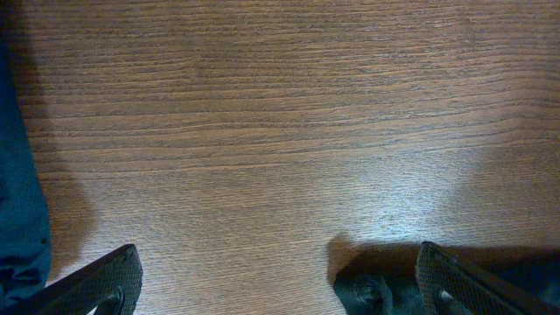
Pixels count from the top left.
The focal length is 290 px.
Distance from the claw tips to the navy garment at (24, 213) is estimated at 14.2 centimeters.
